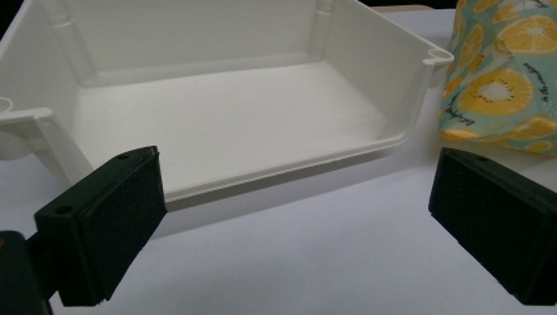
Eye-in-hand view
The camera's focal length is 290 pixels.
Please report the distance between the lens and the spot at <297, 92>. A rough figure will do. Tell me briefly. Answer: 309 mm.
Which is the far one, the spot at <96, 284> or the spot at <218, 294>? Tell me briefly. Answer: That would be the spot at <218, 294>.
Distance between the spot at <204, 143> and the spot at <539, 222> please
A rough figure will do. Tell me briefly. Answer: ~216 mm
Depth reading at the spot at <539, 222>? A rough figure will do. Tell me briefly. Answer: Estimated at 62 mm.
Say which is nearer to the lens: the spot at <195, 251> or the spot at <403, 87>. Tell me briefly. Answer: The spot at <195, 251> is nearer the lens.
